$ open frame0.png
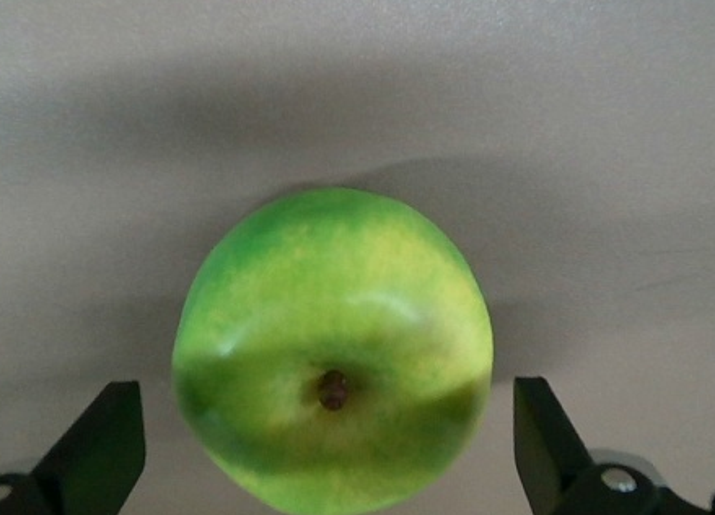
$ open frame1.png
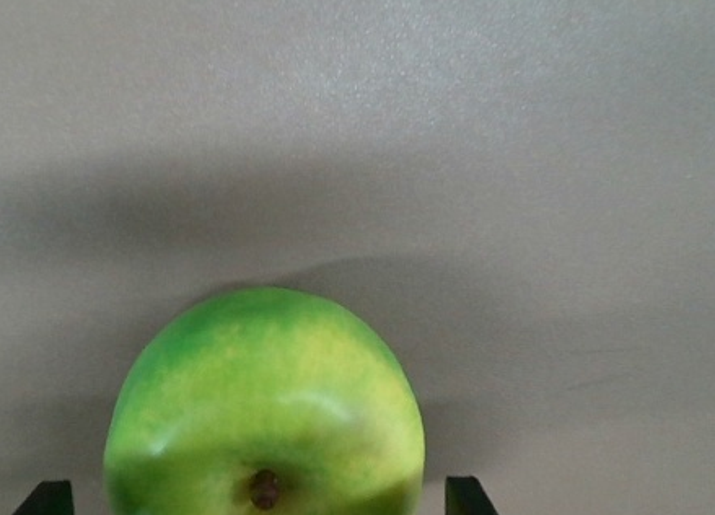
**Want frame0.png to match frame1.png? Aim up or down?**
up

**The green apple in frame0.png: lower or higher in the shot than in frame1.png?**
higher

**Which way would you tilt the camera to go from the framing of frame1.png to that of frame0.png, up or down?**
down

